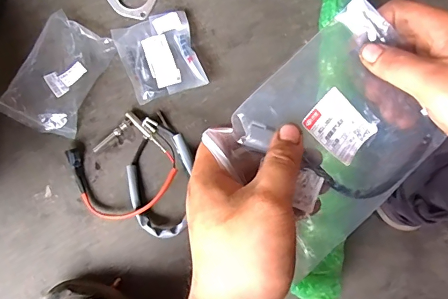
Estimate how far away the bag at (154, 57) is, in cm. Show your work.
Endpoints: (150, 16), (176, 93)
Real size ≈ 16.2 cm
Apparent size = √((176 − 150)² + (93 − 16)²) = 81 px
Focal length ≈ 410 px
Distance = focal length × real size / apparent size = 410 × 16.2 / 81 = 82.0 cm
